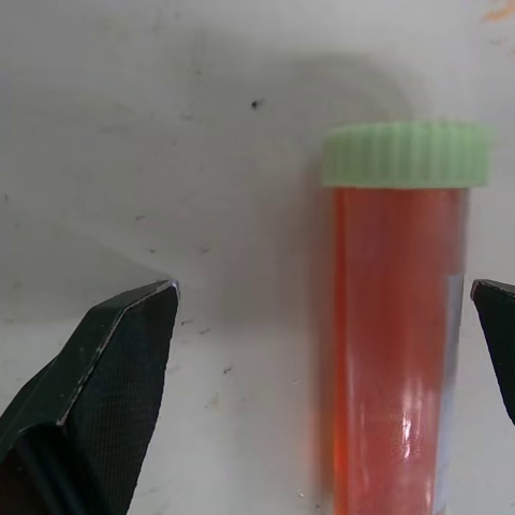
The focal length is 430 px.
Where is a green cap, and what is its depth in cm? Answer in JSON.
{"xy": [417, 155], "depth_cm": 8.2}
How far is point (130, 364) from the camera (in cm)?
7.3
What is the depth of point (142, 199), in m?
0.098
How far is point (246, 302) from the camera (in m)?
0.107
